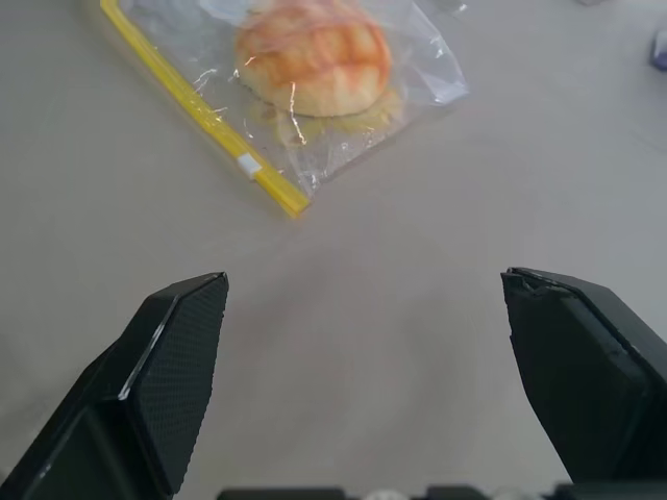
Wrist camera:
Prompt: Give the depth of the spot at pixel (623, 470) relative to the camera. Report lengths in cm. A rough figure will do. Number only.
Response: 6

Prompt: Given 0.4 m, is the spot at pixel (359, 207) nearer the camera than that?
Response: Yep

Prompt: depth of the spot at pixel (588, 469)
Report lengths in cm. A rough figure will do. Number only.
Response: 7

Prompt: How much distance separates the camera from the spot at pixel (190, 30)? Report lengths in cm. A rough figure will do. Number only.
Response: 24

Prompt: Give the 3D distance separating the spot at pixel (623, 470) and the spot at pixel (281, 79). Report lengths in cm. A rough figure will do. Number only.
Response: 22

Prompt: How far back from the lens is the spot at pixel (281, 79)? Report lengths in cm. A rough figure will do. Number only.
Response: 22

